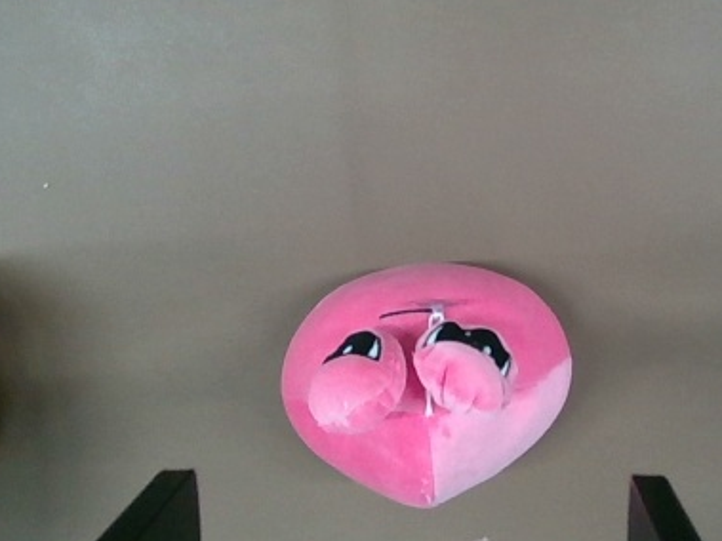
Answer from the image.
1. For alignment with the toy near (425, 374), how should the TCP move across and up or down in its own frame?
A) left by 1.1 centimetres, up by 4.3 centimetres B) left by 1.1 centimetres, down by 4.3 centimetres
B)
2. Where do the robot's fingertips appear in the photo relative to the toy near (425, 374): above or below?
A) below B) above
A)
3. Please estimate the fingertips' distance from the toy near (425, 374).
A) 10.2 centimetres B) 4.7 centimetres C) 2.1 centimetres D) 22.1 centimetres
D)
